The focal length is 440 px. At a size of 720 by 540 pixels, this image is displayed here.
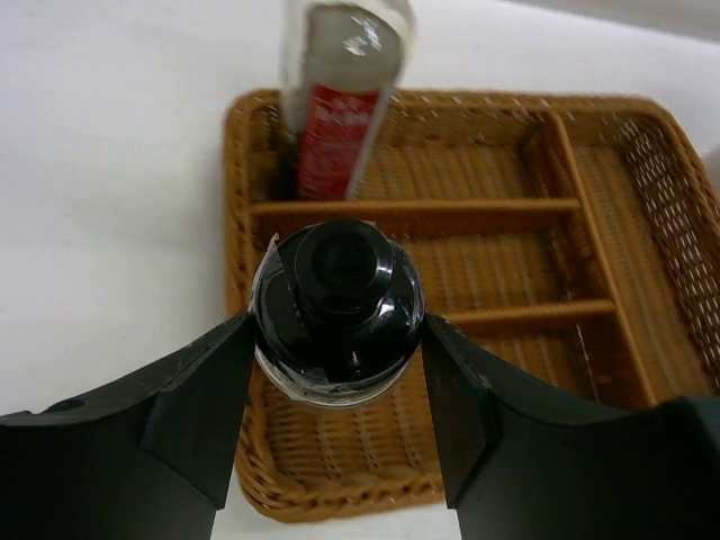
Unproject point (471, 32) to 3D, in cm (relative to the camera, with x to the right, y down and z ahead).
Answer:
(13.3, -27.1, 48.2)

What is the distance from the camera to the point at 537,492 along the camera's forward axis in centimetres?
6.1

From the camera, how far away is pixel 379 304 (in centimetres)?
11.7

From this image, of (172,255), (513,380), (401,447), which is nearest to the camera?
(513,380)

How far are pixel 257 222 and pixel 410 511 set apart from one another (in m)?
0.223

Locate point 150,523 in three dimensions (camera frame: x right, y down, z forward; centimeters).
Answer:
(-3.6, 4.4, 7.8)

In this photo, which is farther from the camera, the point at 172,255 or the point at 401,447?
the point at 172,255

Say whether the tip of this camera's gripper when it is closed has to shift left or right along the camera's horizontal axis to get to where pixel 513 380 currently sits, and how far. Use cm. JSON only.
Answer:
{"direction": "right", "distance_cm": 3.7}

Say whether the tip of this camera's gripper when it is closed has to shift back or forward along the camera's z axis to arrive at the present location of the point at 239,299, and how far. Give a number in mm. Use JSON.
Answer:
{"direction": "forward", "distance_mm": 119}

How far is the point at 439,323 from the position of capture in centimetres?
13.2

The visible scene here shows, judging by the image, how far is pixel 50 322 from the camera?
30.5 centimetres

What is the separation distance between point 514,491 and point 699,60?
0.677 metres

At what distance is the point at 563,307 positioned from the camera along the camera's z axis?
305mm

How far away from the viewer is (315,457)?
0.949 ft

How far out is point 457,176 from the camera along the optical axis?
394 millimetres

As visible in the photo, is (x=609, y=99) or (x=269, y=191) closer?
(x=269, y=191)

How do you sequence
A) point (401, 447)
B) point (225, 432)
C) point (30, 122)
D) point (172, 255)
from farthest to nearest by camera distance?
point (30, 122) → point (172, 255) → point (401, 447) → point (225, 432)

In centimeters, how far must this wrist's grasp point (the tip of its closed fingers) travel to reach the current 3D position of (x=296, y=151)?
15.6

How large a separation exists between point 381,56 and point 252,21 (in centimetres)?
30.0

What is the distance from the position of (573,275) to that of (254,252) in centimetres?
25.2

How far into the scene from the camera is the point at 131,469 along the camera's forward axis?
0.227ft

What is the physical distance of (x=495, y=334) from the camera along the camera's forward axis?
0.336 metres

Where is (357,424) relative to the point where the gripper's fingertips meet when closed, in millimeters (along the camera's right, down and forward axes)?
(9, 86, 152)

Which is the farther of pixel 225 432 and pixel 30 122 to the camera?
pixel 30 122

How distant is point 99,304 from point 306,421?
17.1 cm

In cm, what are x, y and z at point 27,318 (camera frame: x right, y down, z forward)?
(-22.6, 3.0, 30.3)
